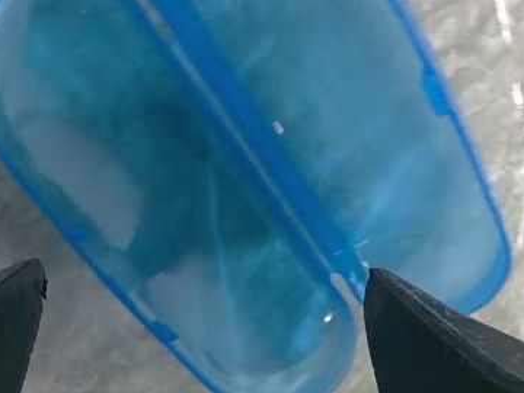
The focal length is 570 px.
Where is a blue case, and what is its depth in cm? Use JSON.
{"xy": [270, 153], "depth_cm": 19.0}
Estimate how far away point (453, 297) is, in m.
0.231
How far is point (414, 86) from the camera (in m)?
0.200
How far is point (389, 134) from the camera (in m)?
0.202
